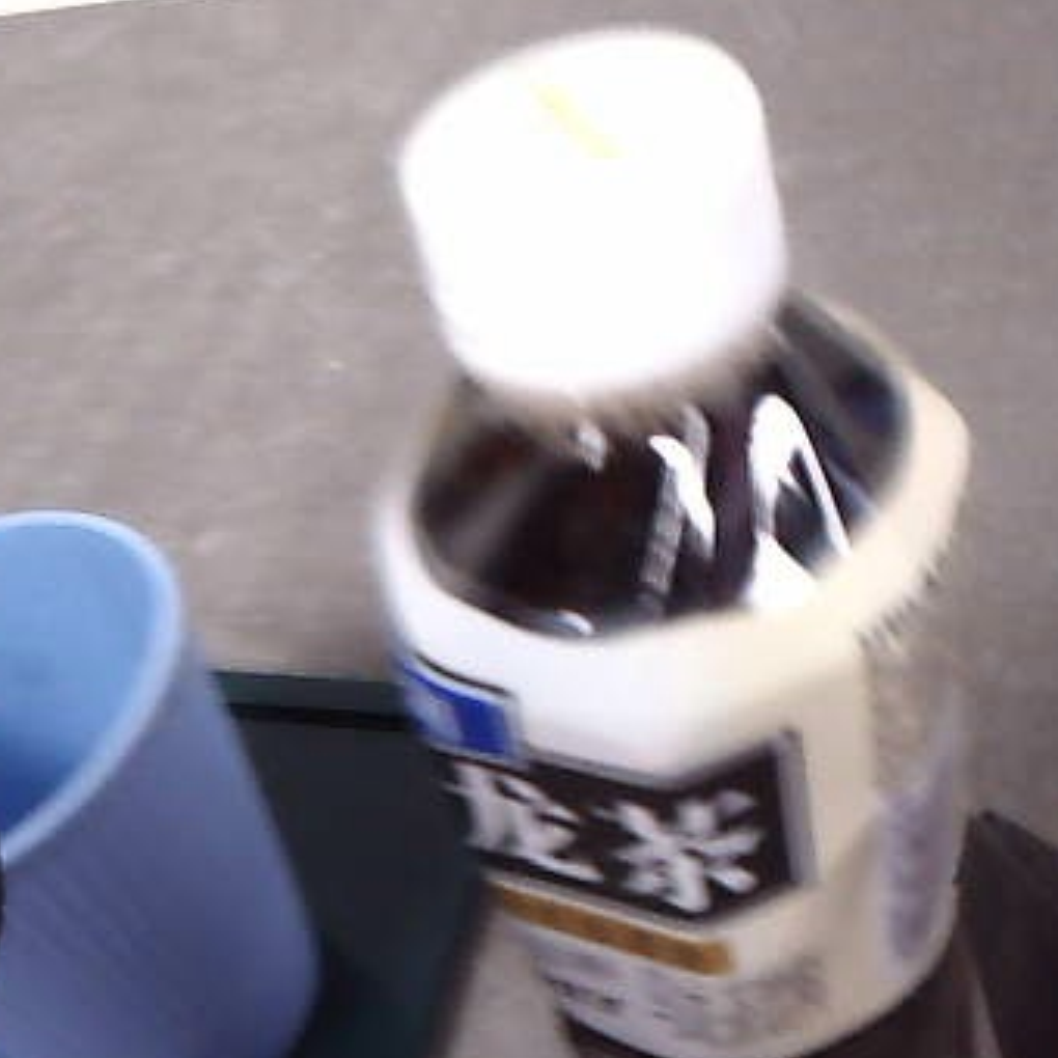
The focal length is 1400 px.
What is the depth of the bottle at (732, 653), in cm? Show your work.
True size ≈ 5.4 cm
Edge pixels: (395, 658), (946, 650)
Size in pixels = √((946 − 395)² + (658 − 650)²) = 551 px
Depth = focal length × true size / size in pixels = 1400 × 5.4 / 551 = 13.7 cm
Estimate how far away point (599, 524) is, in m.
0.127
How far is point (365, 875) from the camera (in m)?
0.308
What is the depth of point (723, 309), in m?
0.121
